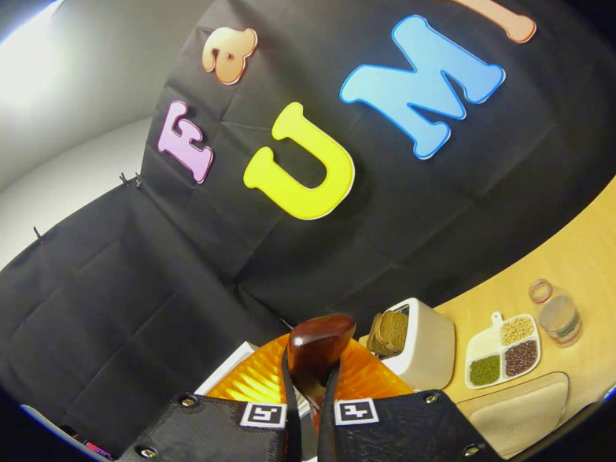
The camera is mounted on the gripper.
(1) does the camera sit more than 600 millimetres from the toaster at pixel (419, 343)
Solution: nope
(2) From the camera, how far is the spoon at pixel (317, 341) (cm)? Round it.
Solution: 9 centimetres
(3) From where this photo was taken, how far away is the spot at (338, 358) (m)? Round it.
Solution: 0.10 metres
